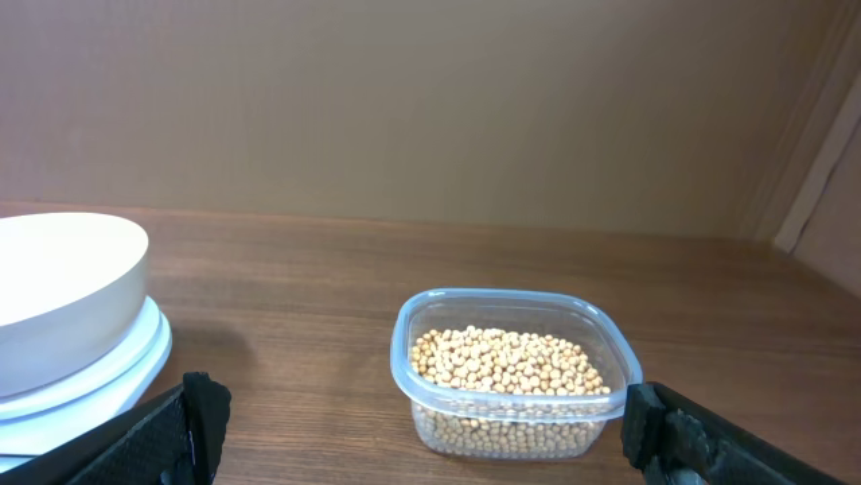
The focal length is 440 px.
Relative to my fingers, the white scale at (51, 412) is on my left.
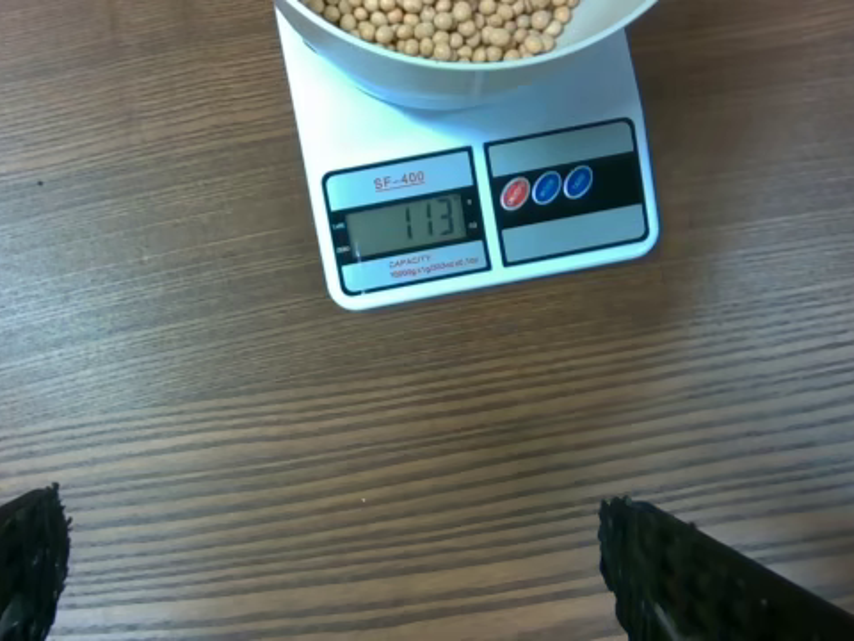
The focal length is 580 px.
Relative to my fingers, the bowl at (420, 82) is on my right.
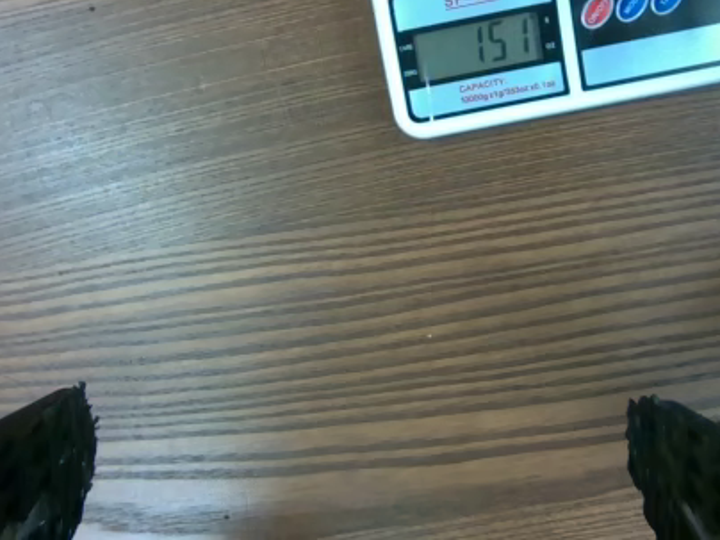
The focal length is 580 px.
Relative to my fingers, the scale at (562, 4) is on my right.
